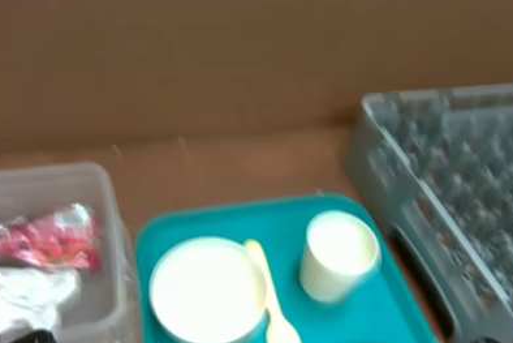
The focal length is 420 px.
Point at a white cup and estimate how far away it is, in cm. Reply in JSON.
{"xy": [346, 239], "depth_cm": 46.5}
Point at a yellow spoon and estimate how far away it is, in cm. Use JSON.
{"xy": [283, 337], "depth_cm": 44.0}
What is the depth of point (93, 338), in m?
0.347
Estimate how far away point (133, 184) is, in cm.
56.5
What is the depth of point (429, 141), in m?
0.675
